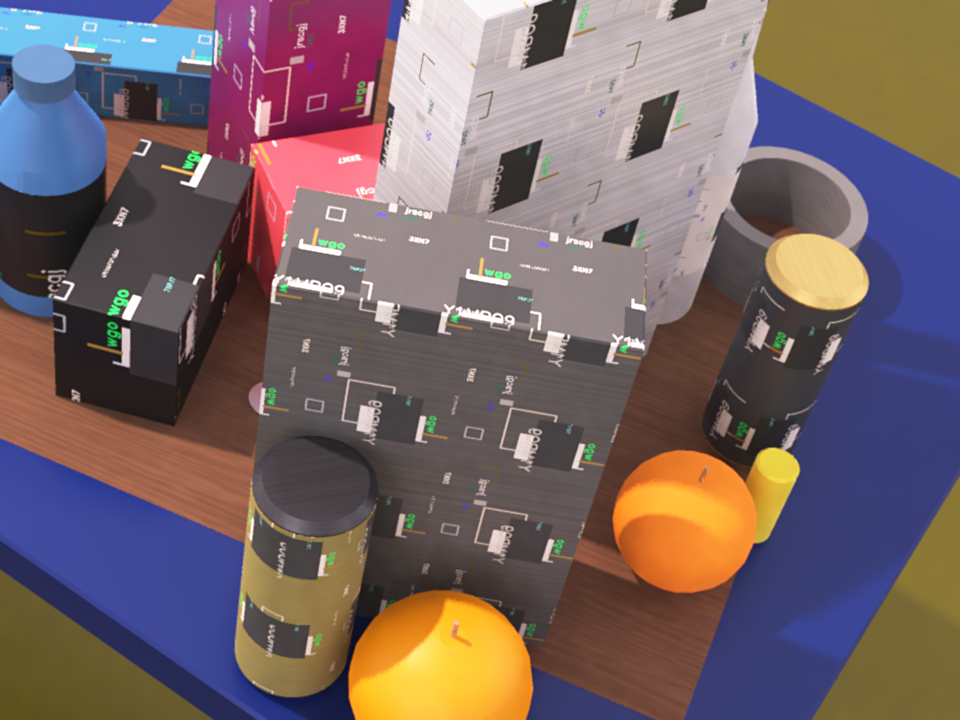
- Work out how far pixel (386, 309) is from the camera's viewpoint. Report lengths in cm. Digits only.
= 67.1
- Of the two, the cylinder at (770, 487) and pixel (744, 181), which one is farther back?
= pixel (744, 181)
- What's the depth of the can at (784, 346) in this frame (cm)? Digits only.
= 85.8
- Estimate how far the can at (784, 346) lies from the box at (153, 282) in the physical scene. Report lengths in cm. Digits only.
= 31.9
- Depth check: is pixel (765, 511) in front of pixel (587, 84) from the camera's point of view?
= no
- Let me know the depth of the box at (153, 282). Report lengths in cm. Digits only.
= 85.2
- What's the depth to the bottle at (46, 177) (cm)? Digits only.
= 85.0
